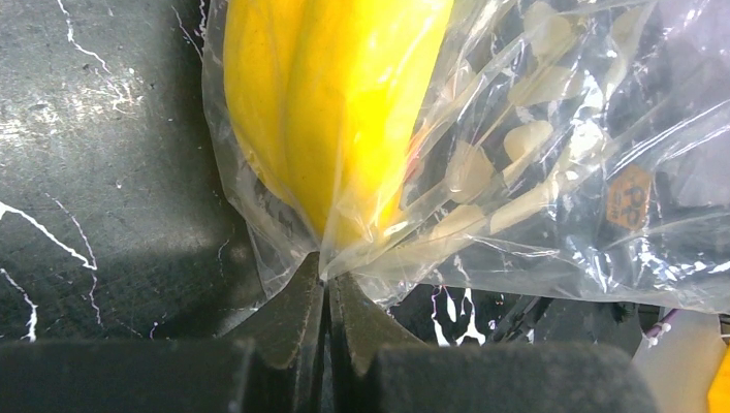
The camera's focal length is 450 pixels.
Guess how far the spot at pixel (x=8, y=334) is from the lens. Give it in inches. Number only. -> 4.5
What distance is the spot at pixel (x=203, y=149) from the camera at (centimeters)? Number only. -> 15.6
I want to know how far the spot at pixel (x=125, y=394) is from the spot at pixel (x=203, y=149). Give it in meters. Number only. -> 0.137
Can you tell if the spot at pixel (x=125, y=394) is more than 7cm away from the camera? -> no
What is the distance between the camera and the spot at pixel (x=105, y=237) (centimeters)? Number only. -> 13.2
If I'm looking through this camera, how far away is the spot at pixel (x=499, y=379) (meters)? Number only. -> 0.032
